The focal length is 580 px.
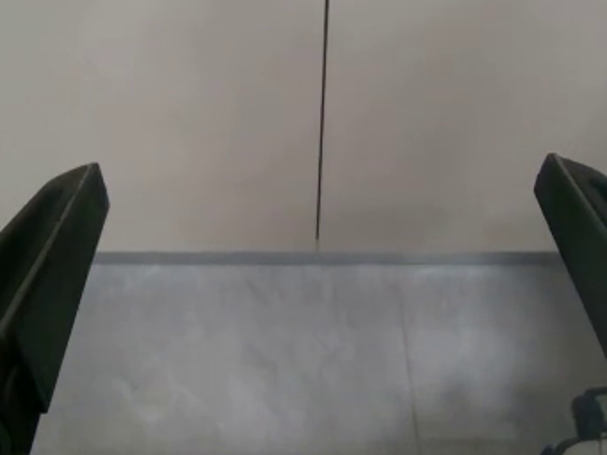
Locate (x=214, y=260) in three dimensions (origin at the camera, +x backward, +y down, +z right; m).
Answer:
(-0.819, 0.046, -0.127)

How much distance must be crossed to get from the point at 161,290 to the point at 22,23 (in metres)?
0.428

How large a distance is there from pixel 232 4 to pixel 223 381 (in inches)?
18.30

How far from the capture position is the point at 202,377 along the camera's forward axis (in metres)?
0.728

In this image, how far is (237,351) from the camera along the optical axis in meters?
0.751

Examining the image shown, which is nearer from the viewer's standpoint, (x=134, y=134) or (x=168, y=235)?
(x=134, y=134)

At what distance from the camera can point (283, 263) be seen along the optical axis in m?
0.830

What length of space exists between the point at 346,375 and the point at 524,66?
1.401ft

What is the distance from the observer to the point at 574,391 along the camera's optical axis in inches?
29.38

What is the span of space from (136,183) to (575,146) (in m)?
0.455

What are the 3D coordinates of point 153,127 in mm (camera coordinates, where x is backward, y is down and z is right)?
(-543, -96, -143)

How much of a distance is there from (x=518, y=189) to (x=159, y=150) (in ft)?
1.278

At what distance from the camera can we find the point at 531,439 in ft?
2.335

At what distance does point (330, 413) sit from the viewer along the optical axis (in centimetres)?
71.5

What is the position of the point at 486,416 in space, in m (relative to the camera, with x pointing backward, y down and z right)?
(-0.724, 0.231, 0.222)

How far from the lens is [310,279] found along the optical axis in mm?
820

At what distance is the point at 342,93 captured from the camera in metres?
0.522

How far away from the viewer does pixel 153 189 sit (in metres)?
0.616

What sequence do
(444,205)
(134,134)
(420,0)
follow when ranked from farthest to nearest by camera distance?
(444,205) → (134,134) → (420,0)

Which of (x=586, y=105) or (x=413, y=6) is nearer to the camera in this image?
(x=413, y=6)

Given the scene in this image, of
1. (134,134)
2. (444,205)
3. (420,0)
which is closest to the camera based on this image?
(420,0)

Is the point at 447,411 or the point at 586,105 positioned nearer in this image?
the point at 586,105

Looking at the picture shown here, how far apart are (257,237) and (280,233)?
1.11 inches
